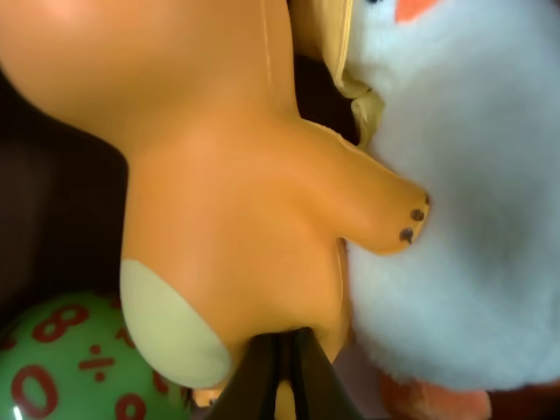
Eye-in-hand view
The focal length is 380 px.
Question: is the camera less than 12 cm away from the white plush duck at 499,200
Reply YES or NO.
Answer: YES

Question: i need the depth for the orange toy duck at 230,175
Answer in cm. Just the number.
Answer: 8.1

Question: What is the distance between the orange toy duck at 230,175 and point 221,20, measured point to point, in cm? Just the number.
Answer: 3.1

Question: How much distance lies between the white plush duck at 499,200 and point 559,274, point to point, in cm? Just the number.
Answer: 2.3

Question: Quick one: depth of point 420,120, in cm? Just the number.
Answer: 9.0

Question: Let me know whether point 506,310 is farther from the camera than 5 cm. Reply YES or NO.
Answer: YES

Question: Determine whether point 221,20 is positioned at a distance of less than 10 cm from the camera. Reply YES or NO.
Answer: YES

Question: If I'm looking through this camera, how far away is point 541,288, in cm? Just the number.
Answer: 8.7

